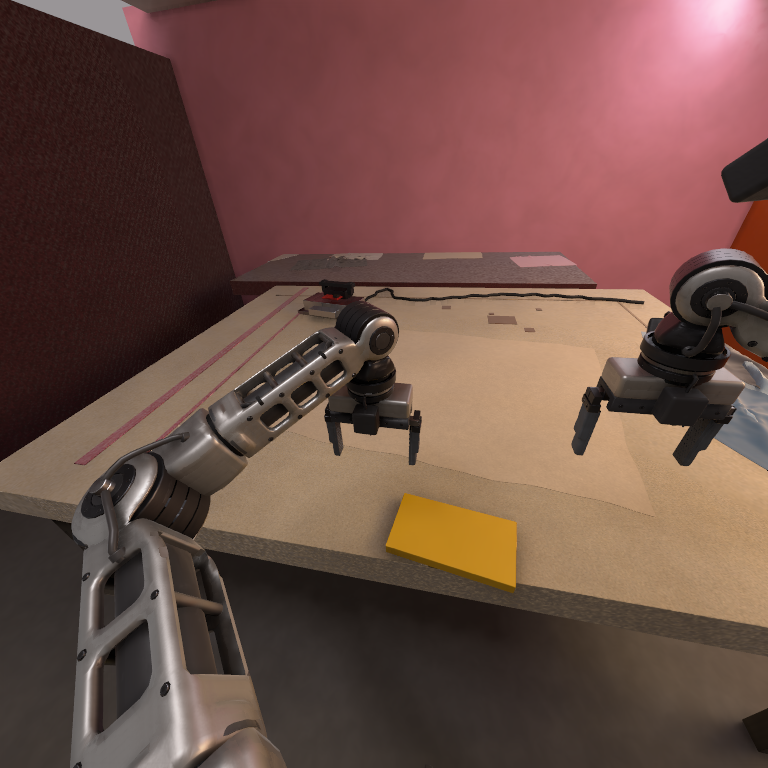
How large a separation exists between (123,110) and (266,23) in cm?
118.3

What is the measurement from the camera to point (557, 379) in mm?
1019

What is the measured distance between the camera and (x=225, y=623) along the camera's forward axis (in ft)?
0.796

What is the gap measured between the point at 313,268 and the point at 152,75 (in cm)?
185.0

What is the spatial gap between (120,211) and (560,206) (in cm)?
325.6

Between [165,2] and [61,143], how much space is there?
1.390 m

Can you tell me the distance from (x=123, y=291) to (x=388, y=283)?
1.903 m

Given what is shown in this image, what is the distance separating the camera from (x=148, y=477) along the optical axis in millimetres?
280

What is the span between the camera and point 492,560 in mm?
542

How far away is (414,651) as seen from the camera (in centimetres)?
102.1

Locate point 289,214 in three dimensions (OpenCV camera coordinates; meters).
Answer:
(-0.881, -1.579, 2.979)

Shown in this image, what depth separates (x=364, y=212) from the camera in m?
2.844

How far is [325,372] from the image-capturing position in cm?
35.7

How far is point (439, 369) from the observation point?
1106mm

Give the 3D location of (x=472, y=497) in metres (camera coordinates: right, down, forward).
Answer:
(0.186, 0.239, 0.673)

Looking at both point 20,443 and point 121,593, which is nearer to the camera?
point 121,593

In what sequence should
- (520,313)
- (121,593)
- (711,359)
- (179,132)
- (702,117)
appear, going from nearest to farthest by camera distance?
(121,593) < (711,359) < (520,313) < (702,117) < (179,132)

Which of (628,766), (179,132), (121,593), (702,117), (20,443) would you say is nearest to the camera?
(121,593)

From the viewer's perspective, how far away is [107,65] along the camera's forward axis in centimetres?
208.1

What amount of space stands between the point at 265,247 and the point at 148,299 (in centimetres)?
119.9

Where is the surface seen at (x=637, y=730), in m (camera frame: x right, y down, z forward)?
(0.679, 0.929, 0.857)

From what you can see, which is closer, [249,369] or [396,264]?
[249,369]
